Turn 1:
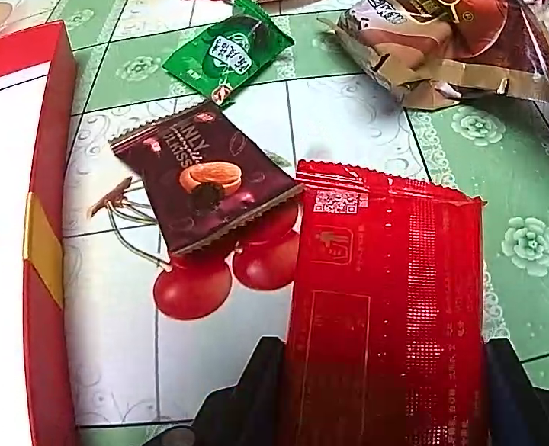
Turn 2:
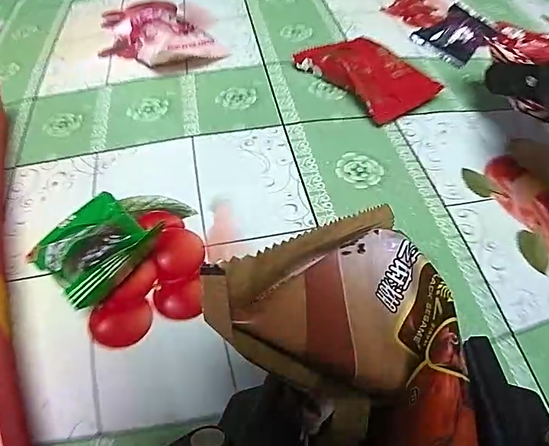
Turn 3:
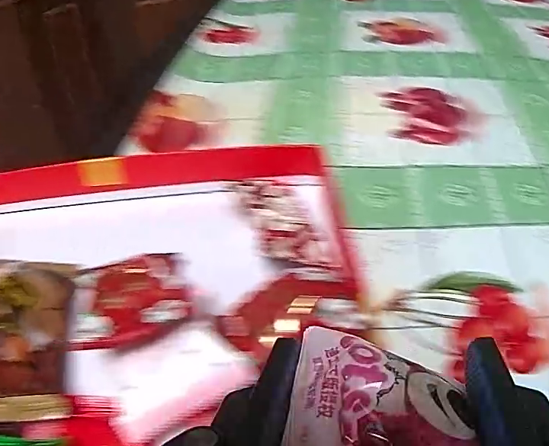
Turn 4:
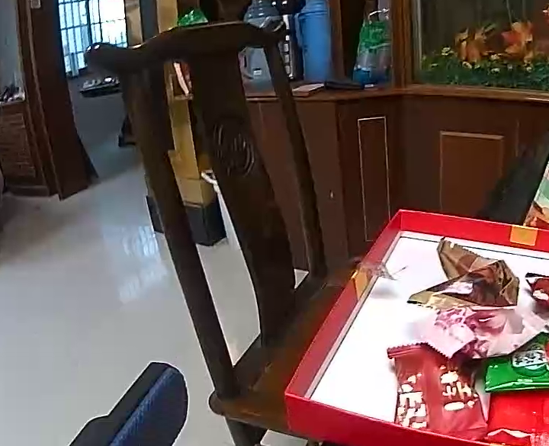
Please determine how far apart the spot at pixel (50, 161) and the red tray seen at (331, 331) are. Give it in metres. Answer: 3.708 m.
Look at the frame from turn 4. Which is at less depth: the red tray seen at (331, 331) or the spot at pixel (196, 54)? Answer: The red tray seen at (331, 331).
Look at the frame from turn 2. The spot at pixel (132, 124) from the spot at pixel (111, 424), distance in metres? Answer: 0.151 m.
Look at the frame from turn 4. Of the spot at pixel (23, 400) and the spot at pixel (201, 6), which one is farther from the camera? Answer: The spot at pixel (201, 6).
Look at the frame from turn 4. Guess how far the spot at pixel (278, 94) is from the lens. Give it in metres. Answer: 0.830 m.
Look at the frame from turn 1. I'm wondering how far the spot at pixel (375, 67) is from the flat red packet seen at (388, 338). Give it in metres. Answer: 0.099 m.
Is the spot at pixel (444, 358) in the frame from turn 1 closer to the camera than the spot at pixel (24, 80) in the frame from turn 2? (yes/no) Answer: Yes.
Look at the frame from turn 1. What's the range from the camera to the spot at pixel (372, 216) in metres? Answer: 0.134 m.
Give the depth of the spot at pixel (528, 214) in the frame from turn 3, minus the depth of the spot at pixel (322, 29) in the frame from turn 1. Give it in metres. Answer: 0.033 m.
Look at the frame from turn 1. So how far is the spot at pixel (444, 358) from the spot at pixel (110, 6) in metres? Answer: 0.274 m.
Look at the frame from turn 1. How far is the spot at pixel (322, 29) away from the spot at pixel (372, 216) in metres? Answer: 0.130 m.
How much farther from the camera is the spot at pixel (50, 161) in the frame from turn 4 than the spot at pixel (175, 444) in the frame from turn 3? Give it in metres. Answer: 3.378 m.
